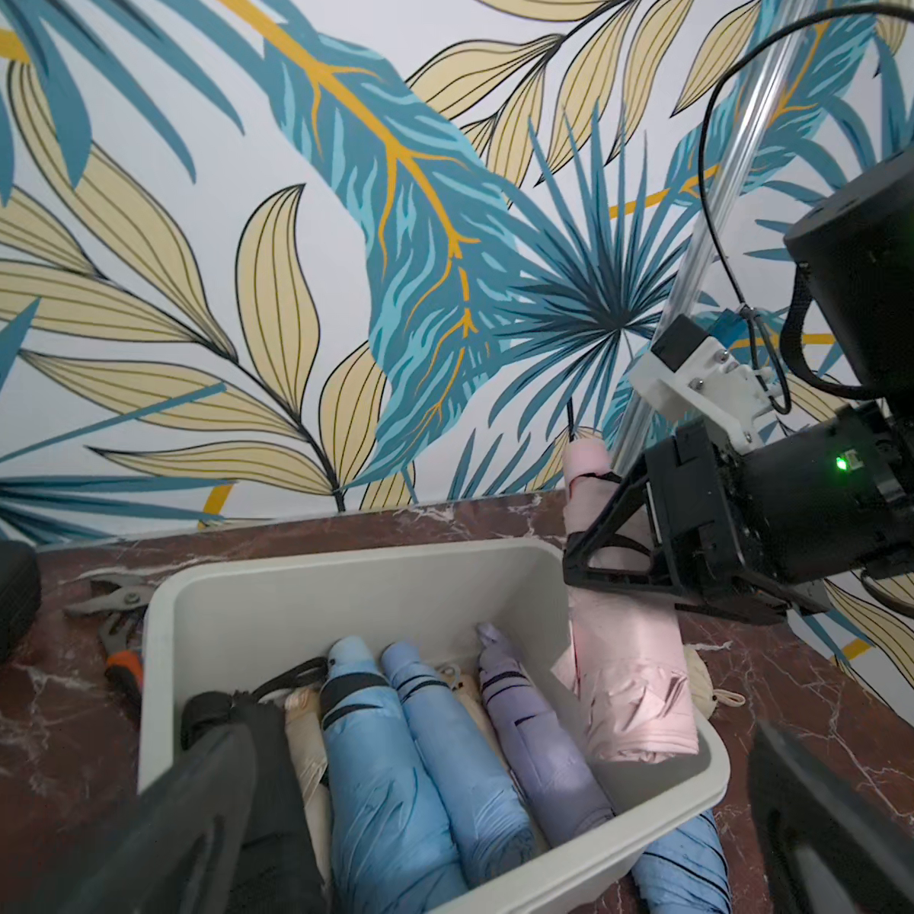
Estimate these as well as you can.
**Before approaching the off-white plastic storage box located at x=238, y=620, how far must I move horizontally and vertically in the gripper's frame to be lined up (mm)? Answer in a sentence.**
The alignment correction needed for the off-white plastic storage box located at x=238, y=620 in the gripper's own frame is 161 mm left and 145 mm down.

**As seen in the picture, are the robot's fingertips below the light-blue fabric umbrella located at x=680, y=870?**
No.

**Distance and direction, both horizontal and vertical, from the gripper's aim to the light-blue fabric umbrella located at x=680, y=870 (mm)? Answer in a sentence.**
Move the gripper 129 mm right and 310 mm down.

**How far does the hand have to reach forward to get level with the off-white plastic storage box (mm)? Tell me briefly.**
About 182 mm, forward only.

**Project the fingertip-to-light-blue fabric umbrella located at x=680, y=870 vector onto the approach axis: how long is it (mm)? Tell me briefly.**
About 131 mm along the axis.

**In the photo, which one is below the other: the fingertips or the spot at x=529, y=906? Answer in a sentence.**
The spot at x=529, y=906 appears below the fingertips in the photo.

